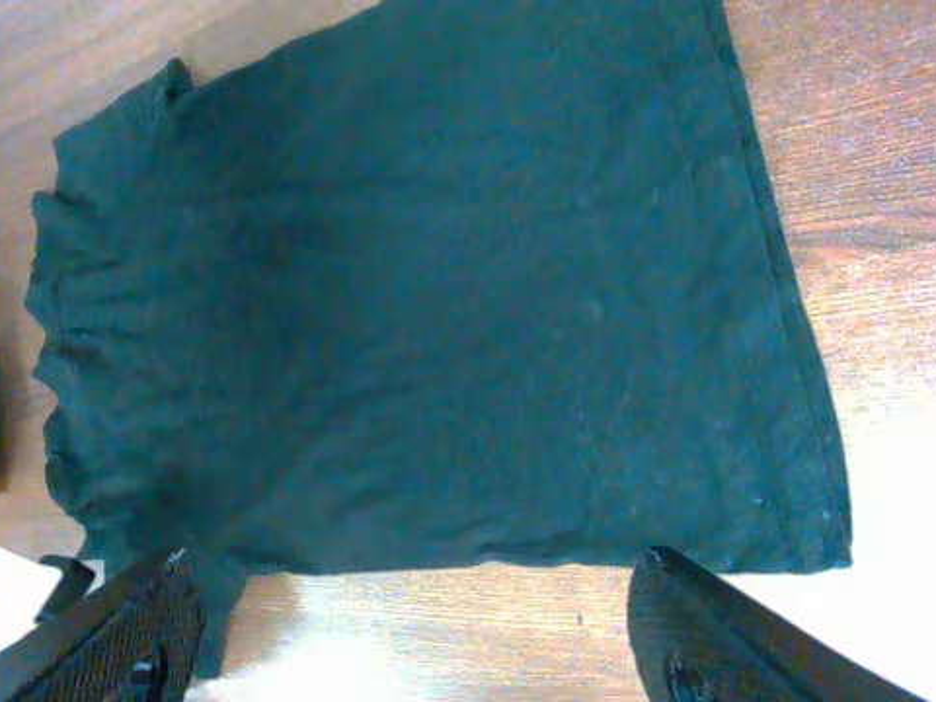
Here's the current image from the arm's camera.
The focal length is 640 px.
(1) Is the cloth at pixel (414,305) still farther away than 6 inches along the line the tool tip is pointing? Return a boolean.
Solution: true
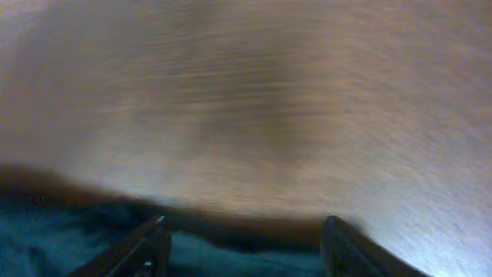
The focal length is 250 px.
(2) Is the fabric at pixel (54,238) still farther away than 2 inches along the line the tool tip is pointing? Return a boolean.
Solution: true
